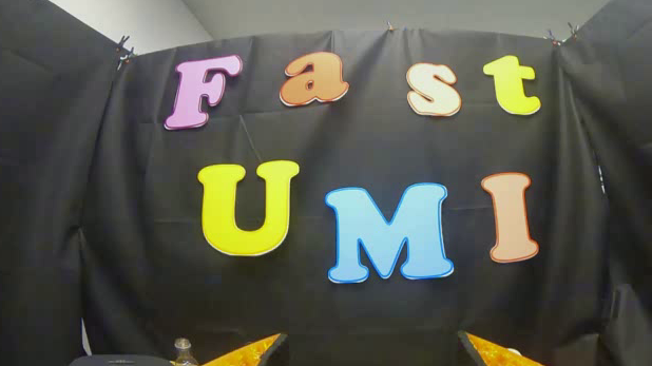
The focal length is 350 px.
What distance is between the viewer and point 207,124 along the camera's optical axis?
1210mm

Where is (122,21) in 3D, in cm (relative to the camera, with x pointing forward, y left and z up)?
(221.5, 182.4, 157.2)

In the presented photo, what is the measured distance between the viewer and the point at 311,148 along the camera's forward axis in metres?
1.11

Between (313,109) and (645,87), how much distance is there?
3.685 ft

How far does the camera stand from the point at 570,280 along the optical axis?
0.82 metres

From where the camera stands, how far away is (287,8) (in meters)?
3.11

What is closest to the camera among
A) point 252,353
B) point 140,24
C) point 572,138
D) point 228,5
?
point 252,353

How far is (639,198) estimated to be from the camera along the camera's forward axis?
2.124ft

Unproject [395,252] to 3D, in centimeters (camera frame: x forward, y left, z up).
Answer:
(95.2, -19.8, -23.0)

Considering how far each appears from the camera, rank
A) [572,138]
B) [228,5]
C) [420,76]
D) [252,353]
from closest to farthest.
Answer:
[252,353]
[572,138]
[420,76]
[228,5]

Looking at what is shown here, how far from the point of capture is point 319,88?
1.20m

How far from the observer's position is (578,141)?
3.030 feet

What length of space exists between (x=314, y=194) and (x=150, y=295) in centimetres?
70.1

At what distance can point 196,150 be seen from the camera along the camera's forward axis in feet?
3.85

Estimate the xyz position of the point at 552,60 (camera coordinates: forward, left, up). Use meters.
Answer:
(1.144, -0.955, 0.628)

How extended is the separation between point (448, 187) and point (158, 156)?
1048 millimetres

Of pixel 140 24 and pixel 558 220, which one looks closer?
pixel 558 220

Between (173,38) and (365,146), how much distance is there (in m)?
3.01

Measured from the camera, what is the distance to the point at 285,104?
3.908ft

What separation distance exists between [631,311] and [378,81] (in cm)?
122.0

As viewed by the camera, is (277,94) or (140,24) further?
(140,24)

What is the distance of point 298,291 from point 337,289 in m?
0.12

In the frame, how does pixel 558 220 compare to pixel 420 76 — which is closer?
pixel 558 220
